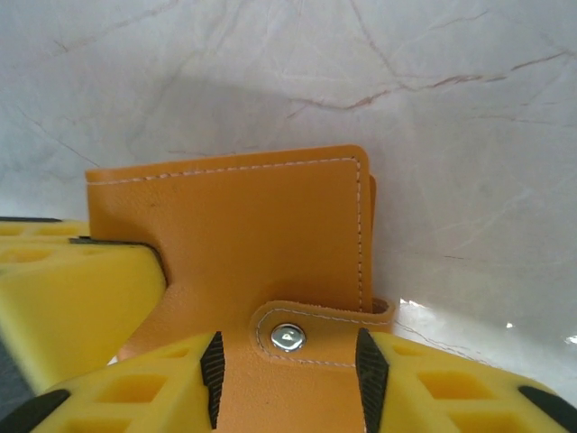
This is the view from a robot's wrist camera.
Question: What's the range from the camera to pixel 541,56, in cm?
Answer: 8.2 cm

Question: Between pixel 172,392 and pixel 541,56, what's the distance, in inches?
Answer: 4.2 in

